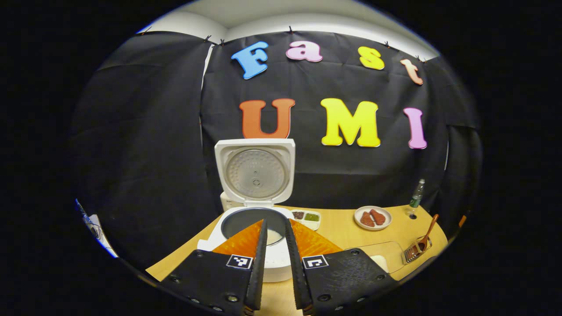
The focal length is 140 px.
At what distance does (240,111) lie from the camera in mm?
725

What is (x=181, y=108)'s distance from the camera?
0.574 m

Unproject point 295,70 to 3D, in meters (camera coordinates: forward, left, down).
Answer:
(0.635, -0.085, -0.574)

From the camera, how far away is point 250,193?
430 mm

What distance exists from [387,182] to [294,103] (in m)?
0.720

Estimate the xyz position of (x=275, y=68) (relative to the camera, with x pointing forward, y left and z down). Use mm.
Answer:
(647, 24, -595)

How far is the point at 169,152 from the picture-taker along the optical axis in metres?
0.555

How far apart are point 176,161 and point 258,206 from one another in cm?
53.0

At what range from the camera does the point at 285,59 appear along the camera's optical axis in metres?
0.623

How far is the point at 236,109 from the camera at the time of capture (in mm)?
724

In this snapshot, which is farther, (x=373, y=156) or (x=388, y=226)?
(x=373, y=156)

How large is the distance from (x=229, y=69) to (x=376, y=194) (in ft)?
4.121

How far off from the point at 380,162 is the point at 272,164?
0.604 metres

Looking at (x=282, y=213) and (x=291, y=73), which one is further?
(x=291, y=73)

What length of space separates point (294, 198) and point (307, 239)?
0.679 m

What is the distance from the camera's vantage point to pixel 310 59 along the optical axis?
0.595 meters

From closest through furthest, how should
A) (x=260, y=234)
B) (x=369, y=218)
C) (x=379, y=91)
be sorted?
(x=260, y=234), (x=369, y=218), (x=379, y=91)

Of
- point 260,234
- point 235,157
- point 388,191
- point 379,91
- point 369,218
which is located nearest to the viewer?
point 260,234

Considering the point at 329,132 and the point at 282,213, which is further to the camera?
the point at 329,132

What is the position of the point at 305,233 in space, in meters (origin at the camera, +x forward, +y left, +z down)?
(0.106, -0.023, 0.074)

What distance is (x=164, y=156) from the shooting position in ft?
1.732

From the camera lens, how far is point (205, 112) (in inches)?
28.56

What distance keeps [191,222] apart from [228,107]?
83.1cm
